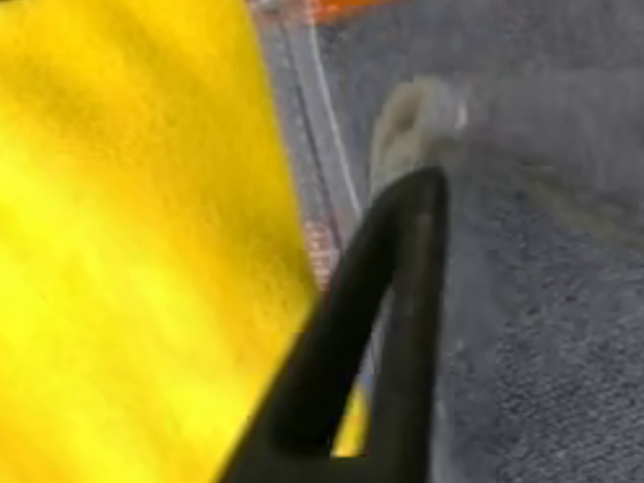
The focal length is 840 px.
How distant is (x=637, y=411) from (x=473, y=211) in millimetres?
56

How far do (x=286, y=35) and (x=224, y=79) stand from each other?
19mm

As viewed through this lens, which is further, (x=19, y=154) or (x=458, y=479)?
(x=19, y=154)

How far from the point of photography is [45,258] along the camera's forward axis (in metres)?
0.19

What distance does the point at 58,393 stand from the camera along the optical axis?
0.632 feet

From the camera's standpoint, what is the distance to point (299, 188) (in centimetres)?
18.7

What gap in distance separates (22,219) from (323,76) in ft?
0.23

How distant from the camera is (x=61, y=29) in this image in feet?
0.64

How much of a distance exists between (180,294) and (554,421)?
0.09 metres

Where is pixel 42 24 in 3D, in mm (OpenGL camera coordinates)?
(-57, 46, -195)

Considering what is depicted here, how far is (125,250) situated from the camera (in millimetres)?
192

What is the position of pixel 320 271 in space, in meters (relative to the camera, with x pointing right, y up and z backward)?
(0.001, -0.007, -0.186)

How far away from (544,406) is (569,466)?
14mm

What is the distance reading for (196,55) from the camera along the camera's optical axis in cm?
19.5

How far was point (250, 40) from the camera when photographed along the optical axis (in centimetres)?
19.6

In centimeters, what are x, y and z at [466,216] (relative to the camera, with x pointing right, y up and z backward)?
(3.1, 0.5, -17.5)

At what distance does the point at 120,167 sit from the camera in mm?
193

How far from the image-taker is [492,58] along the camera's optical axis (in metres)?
0.18

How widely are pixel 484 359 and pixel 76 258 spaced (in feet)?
0.30
